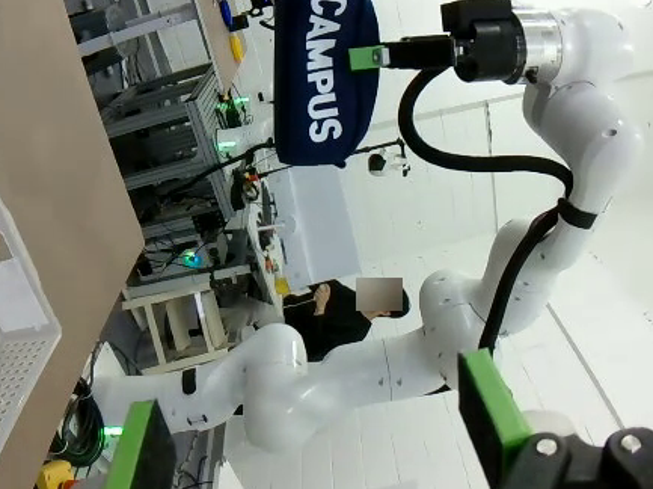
Checking: how far is pixel <184, 82> from my camera right now?
Around 277 centimetres.
What's the range from the camera to pixel <548, 373>?
Around 335 centimetres.
the depth at pixel <21, 20>?
Around 66 centimetres.
Camera distance of pixel <643, 367>?
Around 310 centimetres.
Which of pixel <175, 209> and pixel <563, 24> is the camera farther from?
Pixel <175, 209>.
